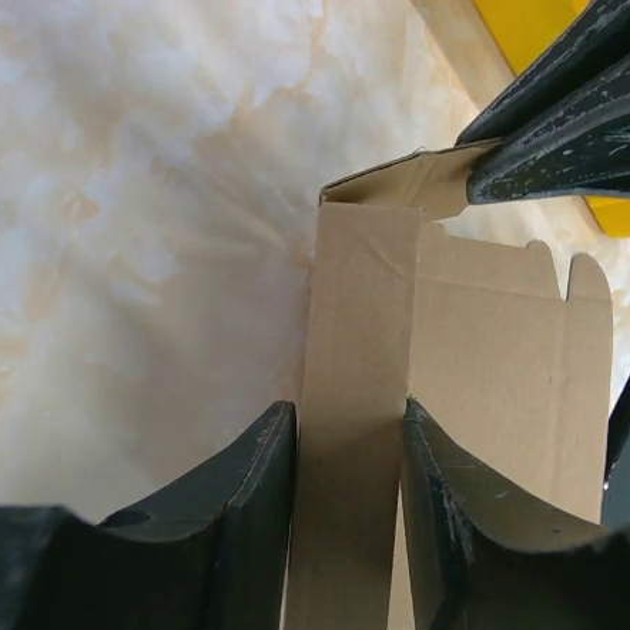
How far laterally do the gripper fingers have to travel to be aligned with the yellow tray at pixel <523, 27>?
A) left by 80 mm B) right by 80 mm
B
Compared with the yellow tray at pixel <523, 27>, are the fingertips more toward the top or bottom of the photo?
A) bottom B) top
A
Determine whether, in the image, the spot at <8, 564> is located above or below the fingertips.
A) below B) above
A
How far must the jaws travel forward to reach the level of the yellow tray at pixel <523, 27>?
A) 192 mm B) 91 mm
A
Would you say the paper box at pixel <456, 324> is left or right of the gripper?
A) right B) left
A
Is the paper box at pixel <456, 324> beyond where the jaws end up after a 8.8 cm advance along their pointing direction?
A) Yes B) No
B
